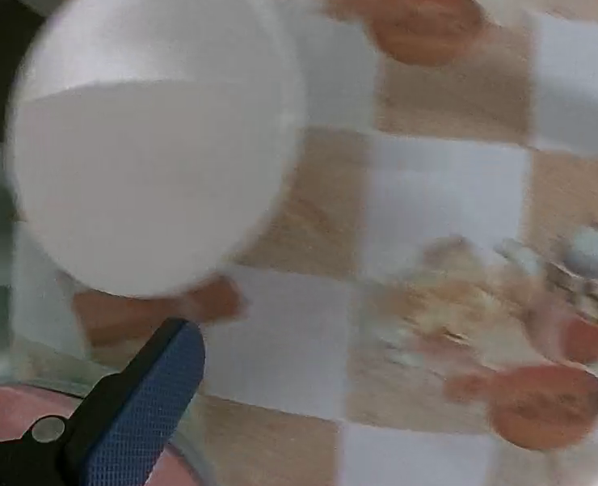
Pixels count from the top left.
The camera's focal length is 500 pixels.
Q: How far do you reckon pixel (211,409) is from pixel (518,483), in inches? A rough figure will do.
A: About 6 inches.
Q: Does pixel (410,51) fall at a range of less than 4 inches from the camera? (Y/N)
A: N.
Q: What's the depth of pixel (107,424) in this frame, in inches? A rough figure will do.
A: About 3 inches.
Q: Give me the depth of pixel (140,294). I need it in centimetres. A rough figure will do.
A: About 21 centimetres.
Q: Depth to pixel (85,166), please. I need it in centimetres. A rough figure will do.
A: About 22 centimetres.
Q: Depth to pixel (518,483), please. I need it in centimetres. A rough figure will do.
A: About 19 centimetres.
